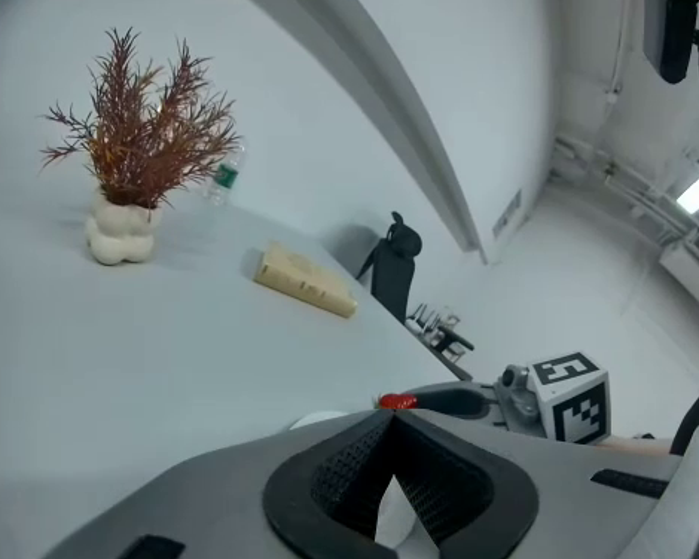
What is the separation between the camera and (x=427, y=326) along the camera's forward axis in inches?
90.25

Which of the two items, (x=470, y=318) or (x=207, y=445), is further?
(x=470, y=318)

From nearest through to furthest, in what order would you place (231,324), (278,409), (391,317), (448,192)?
1. (278,409)
2. (231,324)
3. (391,317)
4. (448,192)

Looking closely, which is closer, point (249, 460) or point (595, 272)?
point (249, 460)

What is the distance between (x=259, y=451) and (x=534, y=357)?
10.453 feet

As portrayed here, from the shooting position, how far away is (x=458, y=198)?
56.02 inches

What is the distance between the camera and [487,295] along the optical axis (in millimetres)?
2618

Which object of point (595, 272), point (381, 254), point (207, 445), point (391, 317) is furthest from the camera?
point (595, 272)

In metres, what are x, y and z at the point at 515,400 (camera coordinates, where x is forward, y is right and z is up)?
(0.150, 0.145, -0.108)

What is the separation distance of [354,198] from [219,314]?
91.4 cm

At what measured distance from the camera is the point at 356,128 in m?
0.843

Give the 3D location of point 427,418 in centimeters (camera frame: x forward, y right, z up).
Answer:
(9.0, 3.5, -6.6)

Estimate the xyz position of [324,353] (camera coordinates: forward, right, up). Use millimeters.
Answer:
(351, -41, -117)

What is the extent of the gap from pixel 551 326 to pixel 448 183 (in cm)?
226.7

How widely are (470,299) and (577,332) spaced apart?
4.760 feet

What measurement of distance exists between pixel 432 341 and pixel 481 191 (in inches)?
57.52

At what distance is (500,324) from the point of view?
244.6cm

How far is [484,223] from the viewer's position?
1.771m

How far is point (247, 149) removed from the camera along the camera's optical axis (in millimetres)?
687

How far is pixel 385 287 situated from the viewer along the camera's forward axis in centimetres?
108.8

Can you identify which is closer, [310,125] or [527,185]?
[310,125]

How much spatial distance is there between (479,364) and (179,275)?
3.160 metres

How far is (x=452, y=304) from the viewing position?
2.819 meters
